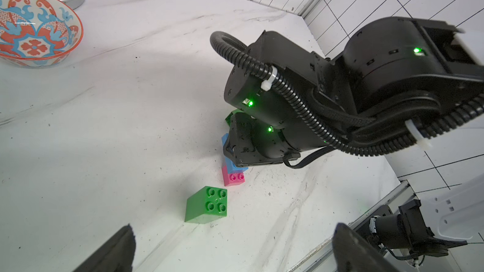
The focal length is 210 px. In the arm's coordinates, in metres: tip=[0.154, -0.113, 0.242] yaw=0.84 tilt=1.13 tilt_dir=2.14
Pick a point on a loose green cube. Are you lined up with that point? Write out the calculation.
Loose green cube: pixel (206, 205)
Spot straight below the gripper: (138, 252)
Gap right in the picture ≈ 0.057 m
Gap up in the picture ≈ 0.044 m
Picture right, in the arm's axes = (cos(yaw), sin(yaw)) = (cos(0.84), sin(0.84)) = (0.667, 0.745)
Picture up, in the arm's axes = (-sin(yaw), cos(yaw)) = (-0.745, 0.667)
Move = gap right * picture right + gap up * picture up = 0.057 * (0.667, 0.745) + 0.044 * (-0.745, 0.667) = (0.005, 0.072) m
New position = tip + move = (0.154, -0.113) + (0.005, 0.072) = (0.159, -0.041) m
Length of the move = sqrt(0.005^2 + 0.072^2) = 0.072 m
Lined up (within 0.02 m)? 0.072 >= 0.02, so no
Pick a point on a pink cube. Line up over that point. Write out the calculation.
Pink cube: pixel (233, 178)
Spot straight below the gripper: (138, 252)
Gap right in the picture ≈ 0.128 m
Gap up in the picture ≈ 0.101 m
Picture right, in the arm's axes = (cos(yaw), sin(yaw)) = (cos(0.84), sin(0.84)) = (0.667, 0.745)
Picture up, in the arm's axes = (-sin(yaw), cos(yaw)) = (-0.745, 0.667)
Move = gap right * picture right + gap up * picture up = 0.128 * (0.667, 0.745) + 0.101 * (-0.745, 0.667) = (0.010, 0.163) m
New position = tip + move = (0.154, -0.113) + (0.010, 0.163) = (0.164, 0.050) m
Length of the move = sqrt(0.010^2 + 0.163^2) = 0.163 m
Lined up to begin with (within 0.02 m)? 0.163 >= 0.02, so no
